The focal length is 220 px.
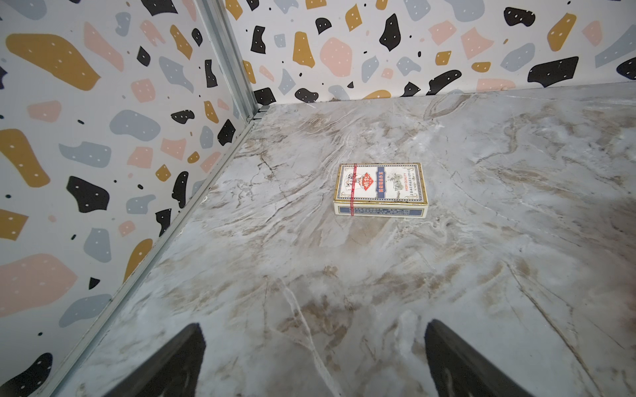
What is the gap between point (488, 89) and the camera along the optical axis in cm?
37.4

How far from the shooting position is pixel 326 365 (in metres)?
0.15

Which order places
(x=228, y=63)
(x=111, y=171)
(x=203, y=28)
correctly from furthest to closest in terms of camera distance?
1. (x=228, y=63)
2. (x=203, y=28)
3. (x=111, y=171)

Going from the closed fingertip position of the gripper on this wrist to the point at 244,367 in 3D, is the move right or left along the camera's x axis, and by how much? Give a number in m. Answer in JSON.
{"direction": "left", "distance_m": 0.051}

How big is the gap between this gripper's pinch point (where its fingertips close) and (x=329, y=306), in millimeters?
87

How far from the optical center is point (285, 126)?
0.39 metres

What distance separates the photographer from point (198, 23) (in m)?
0.37

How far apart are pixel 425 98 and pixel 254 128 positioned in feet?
0.96

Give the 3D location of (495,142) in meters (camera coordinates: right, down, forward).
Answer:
(0.217, -0.072, 0.267)

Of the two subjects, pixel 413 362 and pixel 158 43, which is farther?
pixel 158 43

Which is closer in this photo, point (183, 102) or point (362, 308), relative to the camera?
point (362, 308)

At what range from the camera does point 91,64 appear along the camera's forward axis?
0.25 meters

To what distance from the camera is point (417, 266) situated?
0.19 metres

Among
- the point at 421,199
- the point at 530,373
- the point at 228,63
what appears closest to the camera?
the point at 530,373

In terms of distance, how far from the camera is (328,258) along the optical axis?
0.675 feet

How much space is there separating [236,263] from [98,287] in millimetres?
185

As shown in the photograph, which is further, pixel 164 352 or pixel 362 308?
pixel 362 308

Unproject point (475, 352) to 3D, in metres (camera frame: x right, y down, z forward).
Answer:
(0.052, 0.045, 0.073)

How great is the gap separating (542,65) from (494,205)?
29.5cm

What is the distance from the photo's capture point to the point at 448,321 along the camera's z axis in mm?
157

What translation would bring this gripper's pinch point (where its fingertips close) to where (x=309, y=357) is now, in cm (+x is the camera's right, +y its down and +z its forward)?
(-0.3, 5.0, 6.3)

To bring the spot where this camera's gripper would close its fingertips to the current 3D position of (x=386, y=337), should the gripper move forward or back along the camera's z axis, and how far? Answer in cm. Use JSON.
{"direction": "forward", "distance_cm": 6.3}

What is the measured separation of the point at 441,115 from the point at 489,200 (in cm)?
16.1

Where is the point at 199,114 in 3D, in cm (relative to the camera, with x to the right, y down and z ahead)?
(-19.7, -14.8, 38.3)

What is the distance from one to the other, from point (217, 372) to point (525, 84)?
0.54m

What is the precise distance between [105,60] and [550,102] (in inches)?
21.95

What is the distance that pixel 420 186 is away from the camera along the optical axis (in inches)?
8.57
